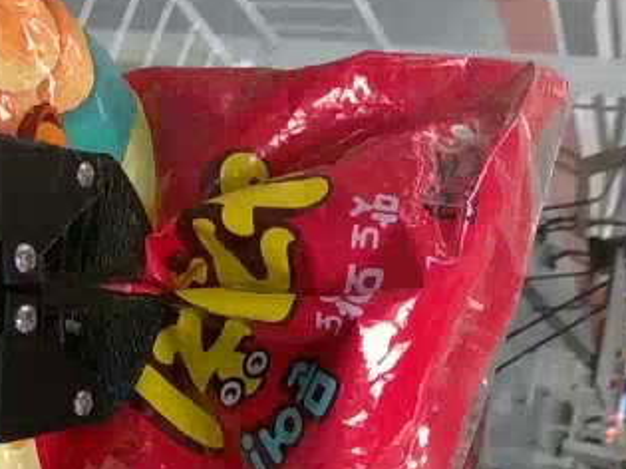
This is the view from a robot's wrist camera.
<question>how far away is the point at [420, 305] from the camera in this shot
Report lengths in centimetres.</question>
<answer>Depth: 14.4 cm.</answer>
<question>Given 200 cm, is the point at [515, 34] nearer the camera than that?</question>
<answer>No</answer>
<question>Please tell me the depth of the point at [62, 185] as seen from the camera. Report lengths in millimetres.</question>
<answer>Looks like 142 mm.</answer>
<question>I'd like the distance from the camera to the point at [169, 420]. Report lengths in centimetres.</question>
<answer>About 16.3 cm.</answer>
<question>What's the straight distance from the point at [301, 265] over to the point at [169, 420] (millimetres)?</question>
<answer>That's roughly 42 mm.</answer>
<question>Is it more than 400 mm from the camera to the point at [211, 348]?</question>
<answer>No</answer>
